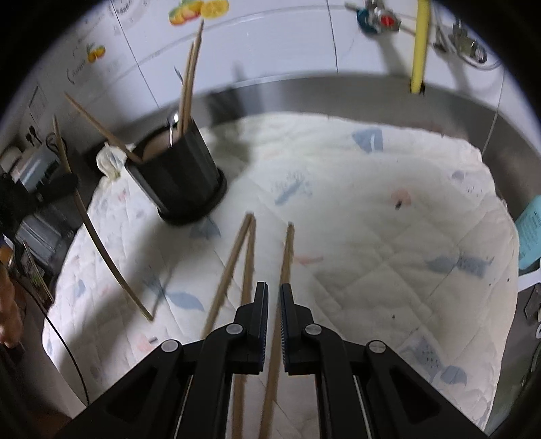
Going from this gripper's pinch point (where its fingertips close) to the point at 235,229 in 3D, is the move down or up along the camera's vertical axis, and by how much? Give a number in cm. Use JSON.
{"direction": "up", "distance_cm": 4.1}

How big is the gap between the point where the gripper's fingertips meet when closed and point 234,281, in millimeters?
88

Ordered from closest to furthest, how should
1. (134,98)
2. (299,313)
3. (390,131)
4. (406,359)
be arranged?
(299,313), (406,359), (390,131), (134,98)

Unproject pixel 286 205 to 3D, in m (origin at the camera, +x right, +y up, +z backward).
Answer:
(0.018, 0.033, -0.246)

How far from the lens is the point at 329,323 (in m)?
0.16

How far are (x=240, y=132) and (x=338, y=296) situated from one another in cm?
28.7

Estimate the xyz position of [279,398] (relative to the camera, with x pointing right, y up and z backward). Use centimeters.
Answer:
(0.6, -13.9, -13.4)

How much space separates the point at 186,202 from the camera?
0.24 m

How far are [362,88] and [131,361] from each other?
0.47 m

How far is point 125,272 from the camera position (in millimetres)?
245

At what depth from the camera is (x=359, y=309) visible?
0.16 m

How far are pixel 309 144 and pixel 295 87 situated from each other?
0.09 meters

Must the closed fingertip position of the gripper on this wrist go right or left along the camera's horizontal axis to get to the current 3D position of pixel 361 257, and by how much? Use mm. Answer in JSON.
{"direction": "right", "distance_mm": 88}

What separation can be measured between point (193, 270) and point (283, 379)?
0.15 m

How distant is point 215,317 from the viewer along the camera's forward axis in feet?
0.61

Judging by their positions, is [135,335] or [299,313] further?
[135,335]

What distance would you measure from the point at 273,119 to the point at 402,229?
0.793ft

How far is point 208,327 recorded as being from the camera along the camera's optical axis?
0.18 m

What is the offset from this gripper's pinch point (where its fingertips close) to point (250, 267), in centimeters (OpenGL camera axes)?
(-2.3, 0.1, -8.1)

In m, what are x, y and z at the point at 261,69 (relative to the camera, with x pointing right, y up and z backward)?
(-0.016, 0.252, -0.247)

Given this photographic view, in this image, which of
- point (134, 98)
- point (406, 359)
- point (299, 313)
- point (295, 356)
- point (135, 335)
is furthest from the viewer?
point (134, 98)

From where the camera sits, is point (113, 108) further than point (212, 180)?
Yes

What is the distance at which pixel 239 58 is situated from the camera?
0.23 m

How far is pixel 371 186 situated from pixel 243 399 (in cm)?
26.9

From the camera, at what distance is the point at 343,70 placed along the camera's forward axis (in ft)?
0.73

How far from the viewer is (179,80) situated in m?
0.27

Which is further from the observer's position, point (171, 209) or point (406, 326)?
point (171, 209)
